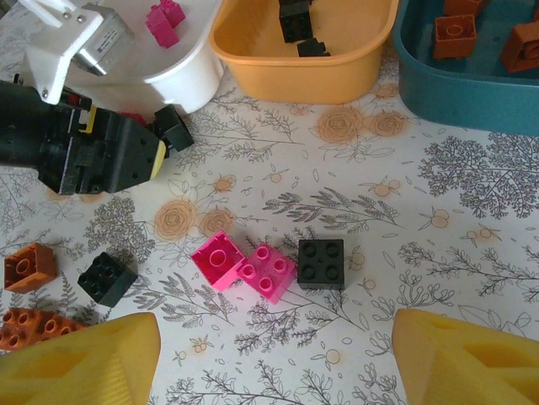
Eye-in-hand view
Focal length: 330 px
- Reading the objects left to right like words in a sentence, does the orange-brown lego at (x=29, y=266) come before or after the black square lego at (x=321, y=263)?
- Before.
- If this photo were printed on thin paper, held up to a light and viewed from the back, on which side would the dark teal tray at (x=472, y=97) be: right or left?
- Left.
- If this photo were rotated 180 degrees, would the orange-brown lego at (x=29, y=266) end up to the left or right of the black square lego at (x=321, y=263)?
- Right.
